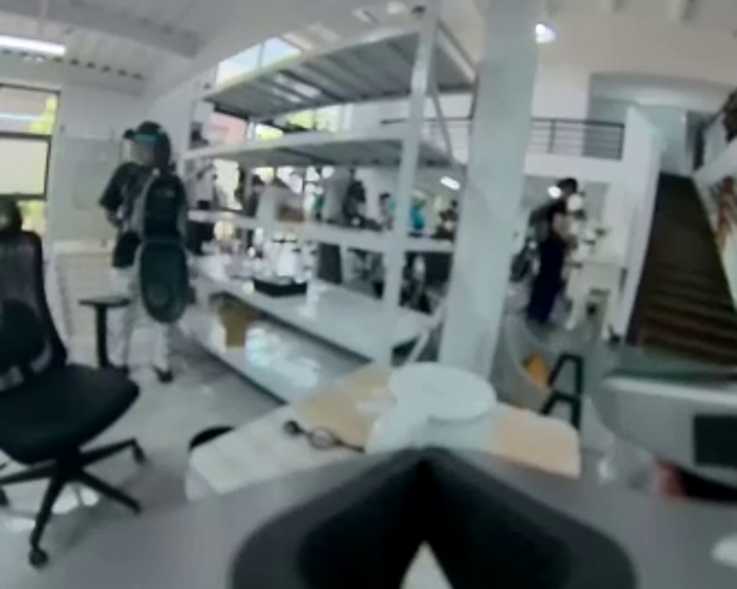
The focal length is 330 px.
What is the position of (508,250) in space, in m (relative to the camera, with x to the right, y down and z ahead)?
(0.638, -0.203, 1.421)

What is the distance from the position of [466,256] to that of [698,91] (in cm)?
755.0

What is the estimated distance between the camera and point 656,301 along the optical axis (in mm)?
2840

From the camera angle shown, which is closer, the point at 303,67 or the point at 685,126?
the point at 303,67

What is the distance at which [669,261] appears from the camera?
3156 millimetres

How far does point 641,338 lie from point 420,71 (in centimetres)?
320.2

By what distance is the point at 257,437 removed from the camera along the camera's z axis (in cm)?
63.2

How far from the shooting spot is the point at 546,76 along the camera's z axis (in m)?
5.592

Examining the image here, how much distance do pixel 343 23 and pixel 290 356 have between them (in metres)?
6.330

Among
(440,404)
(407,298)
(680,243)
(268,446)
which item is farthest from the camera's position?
(680,243)

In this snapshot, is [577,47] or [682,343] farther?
[577,47]

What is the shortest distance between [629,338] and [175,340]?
3.982 metres

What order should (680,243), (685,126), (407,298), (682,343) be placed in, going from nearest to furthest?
(407,298) < (682,343) < (680,243) < (685,126)

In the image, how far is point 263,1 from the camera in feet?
7.092

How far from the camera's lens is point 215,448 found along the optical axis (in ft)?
1.893

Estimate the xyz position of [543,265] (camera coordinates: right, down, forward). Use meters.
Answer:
(1.648, -0.268, 2.851)

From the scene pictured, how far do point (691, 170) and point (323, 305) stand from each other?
752.2cm

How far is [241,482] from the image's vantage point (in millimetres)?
513

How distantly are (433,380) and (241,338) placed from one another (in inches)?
78.53

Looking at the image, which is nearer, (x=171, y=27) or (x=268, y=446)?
(x=268, y=446)

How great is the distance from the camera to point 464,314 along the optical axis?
150.5 centimetres

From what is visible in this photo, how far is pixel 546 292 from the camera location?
2882 millimetres

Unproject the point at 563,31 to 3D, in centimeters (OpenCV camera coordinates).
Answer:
(379.0, -537.8, 490.1)
